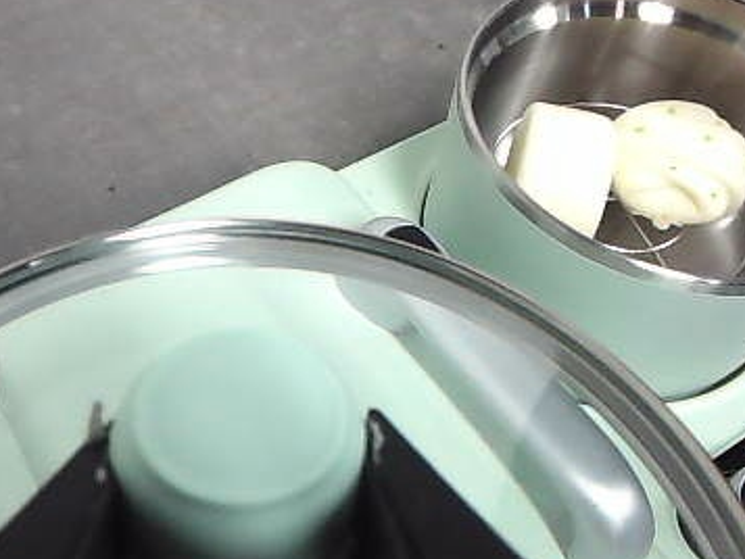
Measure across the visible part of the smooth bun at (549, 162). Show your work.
Physical size ~ 3.9 cm
Endpoints: (510, 151), (610, 180)
Apparent size = sqrt((610 - 510)**2 + (180 - 151)**2) = 104 px
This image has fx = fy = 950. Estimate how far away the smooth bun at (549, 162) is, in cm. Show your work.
Depth = focal length * physical size / apparent size = 950 * 3.9 / 104 = 35.6 cm
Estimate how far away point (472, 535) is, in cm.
8.8
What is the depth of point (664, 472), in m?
0.163
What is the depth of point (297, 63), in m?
0.567
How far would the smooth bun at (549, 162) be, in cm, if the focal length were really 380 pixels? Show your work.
Depth = focal length * physical size / apparent size = 380 * 3.9 / 104 = 14.2 cm
